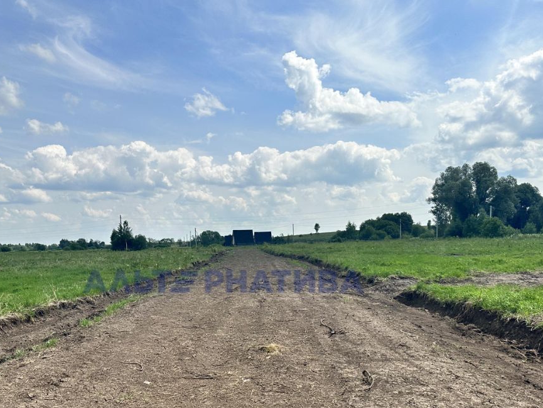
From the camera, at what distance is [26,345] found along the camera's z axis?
31.3 feet

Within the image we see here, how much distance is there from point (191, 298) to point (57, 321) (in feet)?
15.5

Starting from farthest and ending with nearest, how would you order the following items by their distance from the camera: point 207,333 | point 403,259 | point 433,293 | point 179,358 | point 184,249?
point 184,249, point 403,259, point 433,293, point 207,333, point 179,358

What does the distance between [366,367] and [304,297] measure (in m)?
8.58

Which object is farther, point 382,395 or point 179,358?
point 179,358

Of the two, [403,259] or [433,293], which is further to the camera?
[403,259]

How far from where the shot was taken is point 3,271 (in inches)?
1116

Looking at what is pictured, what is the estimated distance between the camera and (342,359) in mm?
7882

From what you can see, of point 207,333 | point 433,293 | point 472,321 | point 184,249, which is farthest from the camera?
point 184,249

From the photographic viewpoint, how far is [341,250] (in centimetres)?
5076

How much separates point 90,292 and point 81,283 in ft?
9.04

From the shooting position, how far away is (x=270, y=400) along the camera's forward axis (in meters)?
5.92

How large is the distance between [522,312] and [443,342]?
2334mm

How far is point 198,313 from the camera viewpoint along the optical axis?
12862 mm

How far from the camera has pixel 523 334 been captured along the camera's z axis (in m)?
9.95

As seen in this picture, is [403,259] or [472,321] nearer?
[472,321]

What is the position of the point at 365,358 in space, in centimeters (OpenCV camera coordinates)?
(153, 257, 796)

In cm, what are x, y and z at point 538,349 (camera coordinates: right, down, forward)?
(482, 265, 906)

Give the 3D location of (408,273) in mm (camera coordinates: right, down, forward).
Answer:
(6043, 3110, 21502)

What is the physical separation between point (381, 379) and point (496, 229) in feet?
271

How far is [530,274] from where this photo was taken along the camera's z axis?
20.2 m

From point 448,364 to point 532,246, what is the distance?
135 ft

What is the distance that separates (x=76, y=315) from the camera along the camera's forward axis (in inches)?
529
